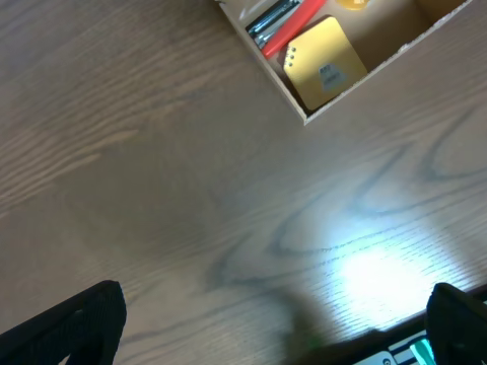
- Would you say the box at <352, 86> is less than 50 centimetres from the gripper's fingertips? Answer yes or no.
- yes
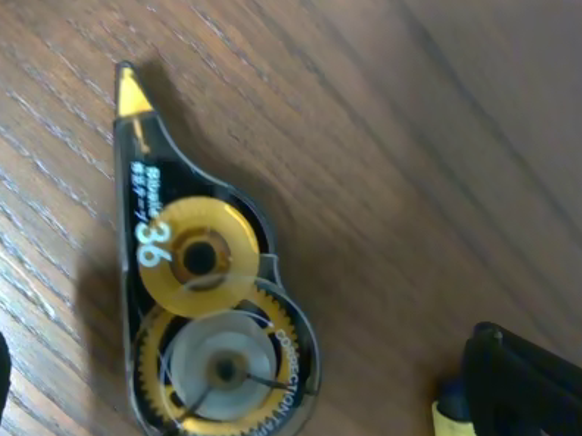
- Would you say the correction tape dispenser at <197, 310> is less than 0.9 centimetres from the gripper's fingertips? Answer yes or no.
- no
